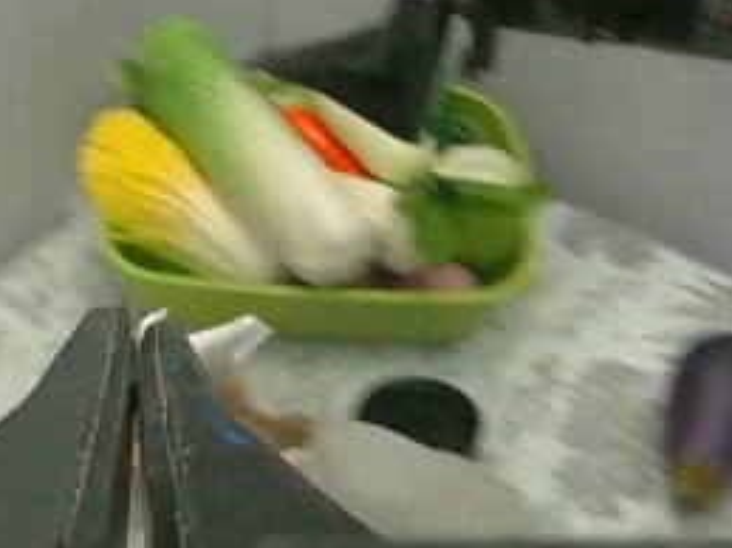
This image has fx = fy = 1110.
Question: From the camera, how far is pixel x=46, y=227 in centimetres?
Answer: 100.5cm

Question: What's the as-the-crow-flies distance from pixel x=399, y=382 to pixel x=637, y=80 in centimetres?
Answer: 35.4cm

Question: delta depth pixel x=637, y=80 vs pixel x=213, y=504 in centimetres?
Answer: 93.5cm

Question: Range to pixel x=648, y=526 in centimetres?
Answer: 84.9cm

